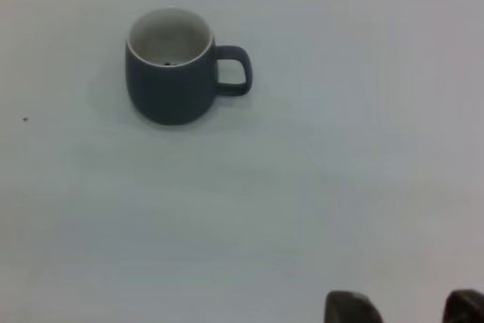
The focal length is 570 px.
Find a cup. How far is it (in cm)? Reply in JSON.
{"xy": [173, 84], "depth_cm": 53.9}
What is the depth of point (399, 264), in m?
0.501
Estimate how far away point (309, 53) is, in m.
0.633
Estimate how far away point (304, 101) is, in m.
0.599
